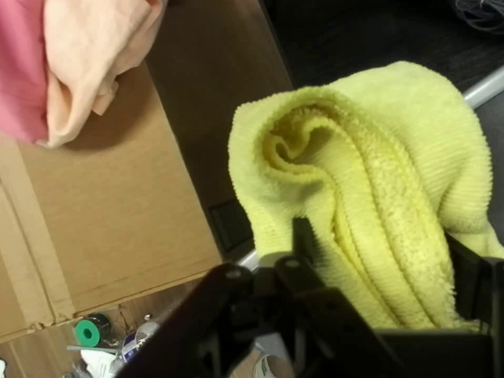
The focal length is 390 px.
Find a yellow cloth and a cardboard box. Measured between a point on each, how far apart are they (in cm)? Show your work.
Yellow cloth: pixel (360, 155), depth ≈ 14.2 cm
Cardboard box: pixel (85, 231), depth ≈ 32.2 cm
Gap across the image ≈ 20.5 cm
Depth gap = 32.2 - 14.2 = 18.0 cm
Distance = √(gap across the image² + depth gap²) = √(20.5² + 18.0²) = 27.3 cm
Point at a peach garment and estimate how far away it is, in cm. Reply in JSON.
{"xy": [99, 32], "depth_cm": 25.0}
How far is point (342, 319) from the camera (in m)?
0.09
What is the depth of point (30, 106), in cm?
27.0
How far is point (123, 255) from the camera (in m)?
0.31
